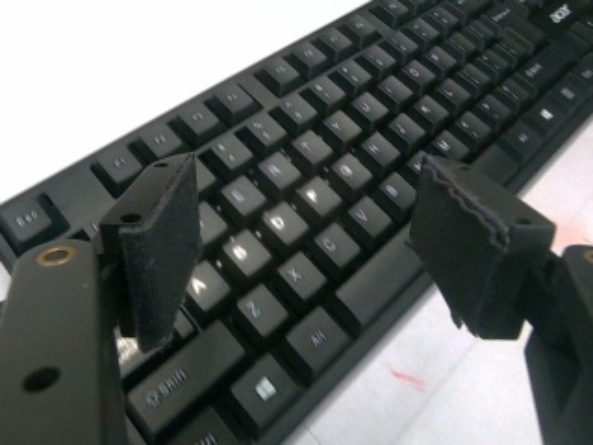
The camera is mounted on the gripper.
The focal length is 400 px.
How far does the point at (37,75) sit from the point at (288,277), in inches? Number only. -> 6.4
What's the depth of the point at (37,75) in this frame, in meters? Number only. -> 0.191
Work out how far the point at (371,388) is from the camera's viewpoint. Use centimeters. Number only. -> 14.8
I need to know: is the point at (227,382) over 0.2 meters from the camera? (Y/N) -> N.
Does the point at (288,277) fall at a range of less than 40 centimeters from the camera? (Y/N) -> Y.
